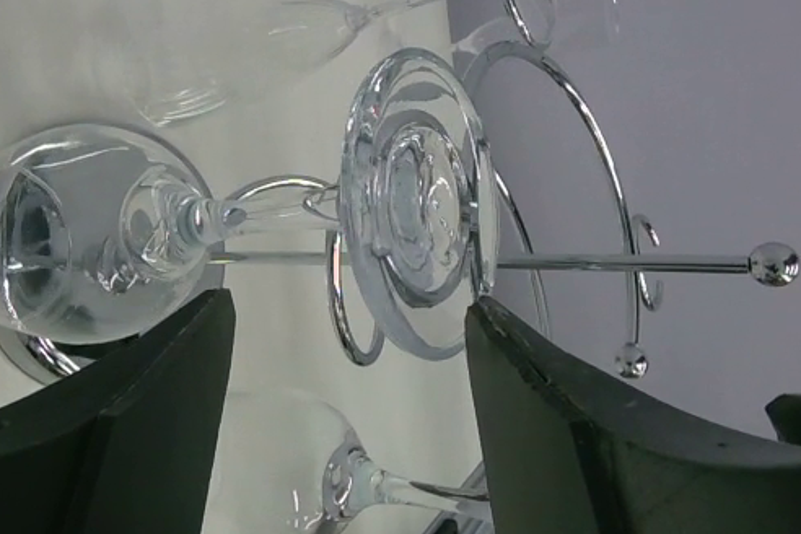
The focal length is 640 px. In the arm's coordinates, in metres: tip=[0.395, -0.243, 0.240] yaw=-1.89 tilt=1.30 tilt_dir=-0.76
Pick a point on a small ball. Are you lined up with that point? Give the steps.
Small ball: pixel (774, 261)
Spot straight below the gripper: (346, 310)
Gap right in the image ≈ 0.105 m
Gap up in the image ≈ 0.017 m
Image right, in the arm's axes = (cos(yaw), sin(yaw)) = (cos(-1.89), sin(-1.89)) = (-0.314, -0.949)
Image up, in the arm's axes = (-sin(yaw), cos(yaw)) = (0.949, -0.314)
Move = gap right * image right + gap up * image up = 0.105 * (-0.314, -0.949) + 0.017 * (0.949, -0.314) = (-0.017, -0.105) m
Target = tip + move = (0.395, -0.243) + (-0.017, -0.105) = (0.378, -0.348) m
Length of the move = sqrt((-0.017)^2 + (-0.105)^2) = 0.106 m
Lined up (within 0.02 m)? 0.106 >= 0.02, so no
